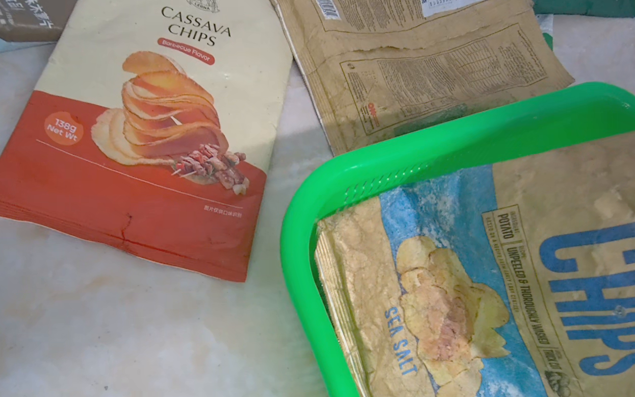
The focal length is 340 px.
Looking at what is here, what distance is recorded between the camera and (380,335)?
9.73 inches

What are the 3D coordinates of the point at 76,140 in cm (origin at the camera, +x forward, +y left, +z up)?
(24.7, 18.3, 4.1)

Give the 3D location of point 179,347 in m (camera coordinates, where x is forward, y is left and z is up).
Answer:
(0.233, 0.103, -0.105)

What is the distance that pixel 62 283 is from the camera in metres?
0.222

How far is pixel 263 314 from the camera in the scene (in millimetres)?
264

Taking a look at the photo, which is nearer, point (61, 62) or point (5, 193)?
point (5, 193)

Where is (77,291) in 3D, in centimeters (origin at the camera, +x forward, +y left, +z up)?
(22.4, 17.7, -6.3)

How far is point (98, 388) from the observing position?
0.205 meters

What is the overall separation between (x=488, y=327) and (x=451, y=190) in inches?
3.99

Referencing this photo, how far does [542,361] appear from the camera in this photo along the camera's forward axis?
256mm

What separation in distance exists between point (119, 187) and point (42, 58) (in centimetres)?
13.7

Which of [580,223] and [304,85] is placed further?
[304,85]

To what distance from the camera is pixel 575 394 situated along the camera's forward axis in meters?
0.249

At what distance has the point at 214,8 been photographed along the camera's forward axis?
33.8 cm

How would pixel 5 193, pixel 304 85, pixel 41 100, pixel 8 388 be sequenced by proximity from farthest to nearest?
pixel 304 85
pixel 41 100
pixel 5 193
pixel 8 388

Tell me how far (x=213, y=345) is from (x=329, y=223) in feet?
0.405

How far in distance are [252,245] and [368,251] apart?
95 millimetres

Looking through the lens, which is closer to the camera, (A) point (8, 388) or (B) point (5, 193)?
(A) point (8, 388)

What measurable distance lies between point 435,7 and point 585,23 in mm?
271

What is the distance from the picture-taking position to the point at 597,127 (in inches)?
14.40

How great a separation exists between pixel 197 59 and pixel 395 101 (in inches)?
7.36

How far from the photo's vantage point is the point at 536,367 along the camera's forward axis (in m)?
0.257

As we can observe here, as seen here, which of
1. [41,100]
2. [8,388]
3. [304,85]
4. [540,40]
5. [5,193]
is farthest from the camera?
[540,40]
